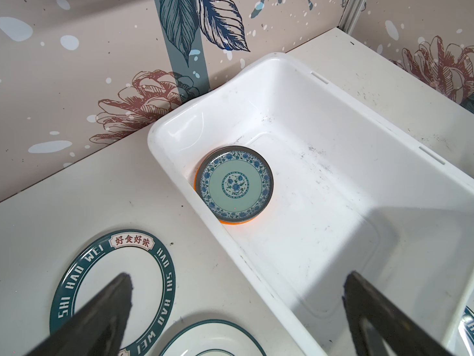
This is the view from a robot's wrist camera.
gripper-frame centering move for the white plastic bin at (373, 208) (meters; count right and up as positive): 0.270, -0.187
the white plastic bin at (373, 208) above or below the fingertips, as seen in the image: above
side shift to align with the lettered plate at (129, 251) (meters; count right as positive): -0.182
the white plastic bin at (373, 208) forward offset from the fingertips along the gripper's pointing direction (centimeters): 27.5
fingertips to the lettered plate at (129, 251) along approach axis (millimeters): 209
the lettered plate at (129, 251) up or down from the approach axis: down
